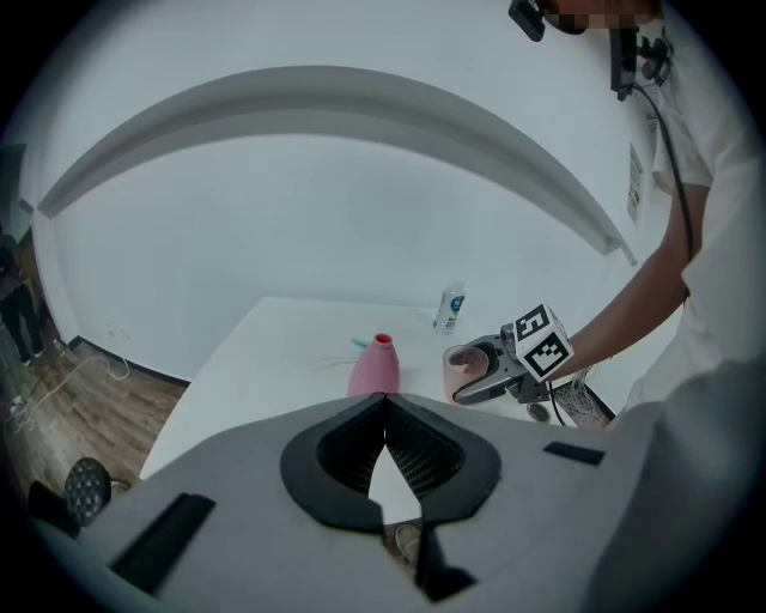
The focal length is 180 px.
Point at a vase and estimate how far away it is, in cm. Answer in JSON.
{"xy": [376, 366], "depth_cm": 23.4}
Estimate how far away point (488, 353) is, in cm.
29.9
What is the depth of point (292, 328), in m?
0.462
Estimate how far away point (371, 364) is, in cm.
23.6
